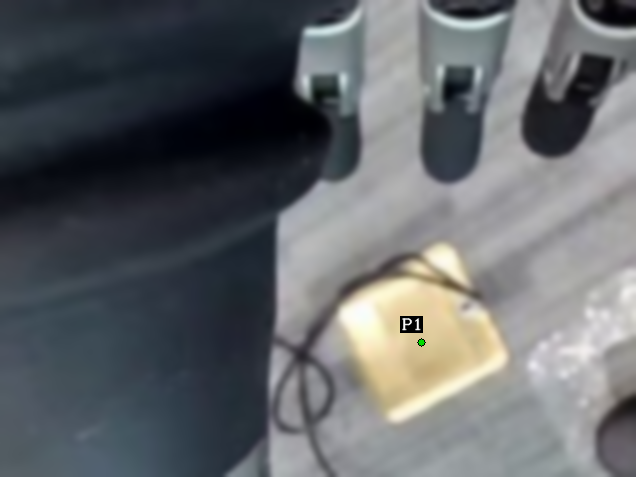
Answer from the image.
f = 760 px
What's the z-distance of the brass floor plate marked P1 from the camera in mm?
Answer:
626 millimeters
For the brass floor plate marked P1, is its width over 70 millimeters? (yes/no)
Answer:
Yes
